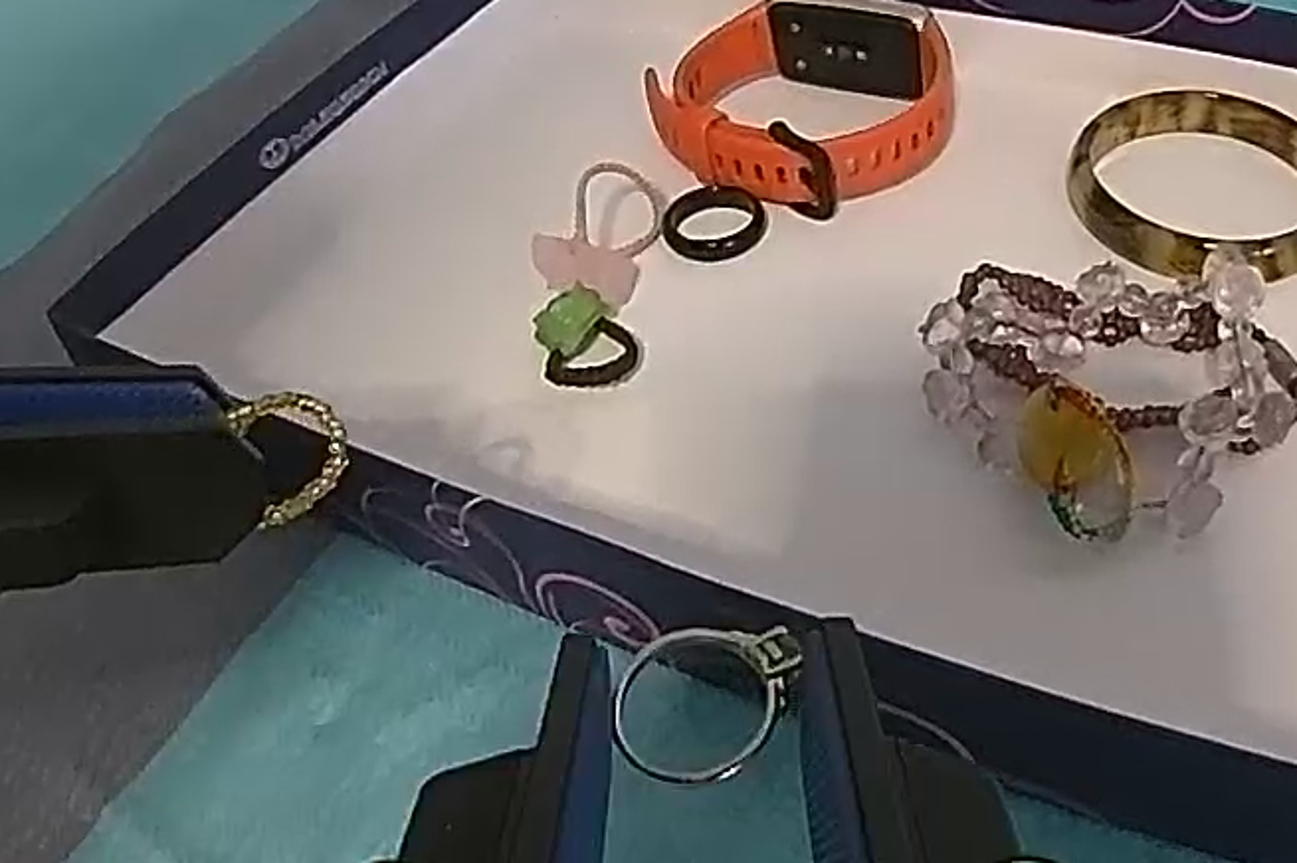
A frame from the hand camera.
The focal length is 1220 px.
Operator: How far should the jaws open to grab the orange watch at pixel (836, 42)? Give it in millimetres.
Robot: 69 mm
